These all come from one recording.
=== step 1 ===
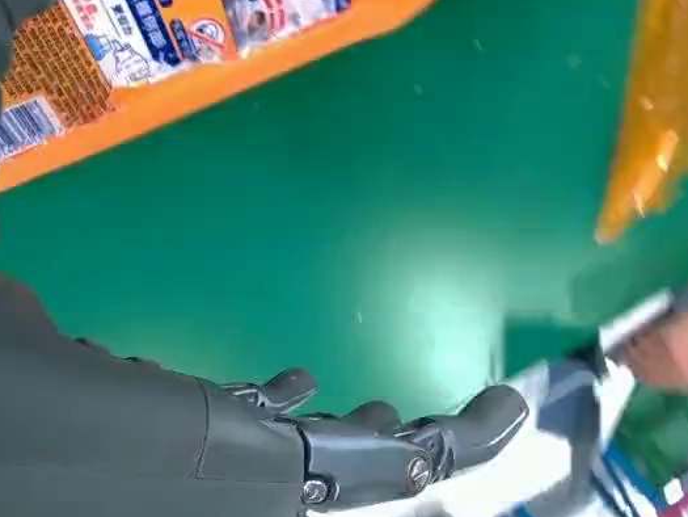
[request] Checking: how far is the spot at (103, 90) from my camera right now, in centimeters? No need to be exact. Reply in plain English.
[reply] 21 cm from the camera.
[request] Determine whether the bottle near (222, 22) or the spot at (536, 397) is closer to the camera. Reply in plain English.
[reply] It looks like the bottle near (222, 22) is nearer.
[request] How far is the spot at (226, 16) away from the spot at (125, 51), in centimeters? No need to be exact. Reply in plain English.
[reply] I'd say 4 cm.
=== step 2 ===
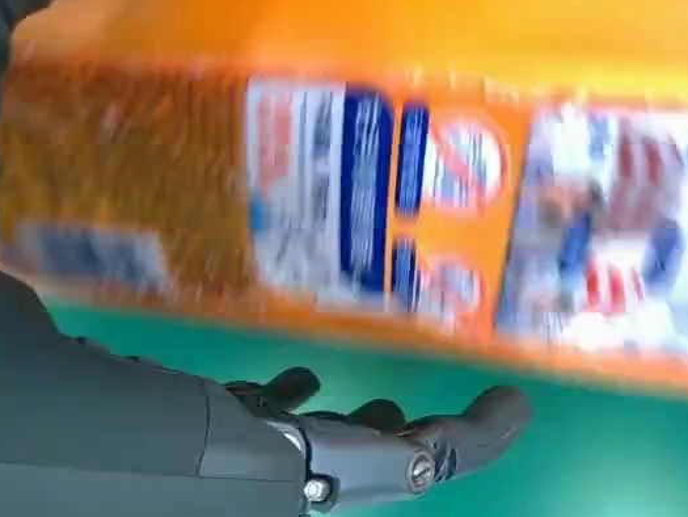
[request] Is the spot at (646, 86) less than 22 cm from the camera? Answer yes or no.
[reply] yes
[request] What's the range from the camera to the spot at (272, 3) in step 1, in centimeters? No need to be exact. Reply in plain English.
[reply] 22 cm from the camera.
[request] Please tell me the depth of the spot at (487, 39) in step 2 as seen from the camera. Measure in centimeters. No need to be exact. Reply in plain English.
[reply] 10 cm.
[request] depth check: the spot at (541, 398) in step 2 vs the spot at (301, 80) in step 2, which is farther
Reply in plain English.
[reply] My answer is the spot at (541, 398) in step 2.
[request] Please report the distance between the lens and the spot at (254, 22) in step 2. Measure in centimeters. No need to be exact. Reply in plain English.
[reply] It's about 11 cm away.
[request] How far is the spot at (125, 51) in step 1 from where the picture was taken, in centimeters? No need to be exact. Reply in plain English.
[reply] Maybe 21 cm.
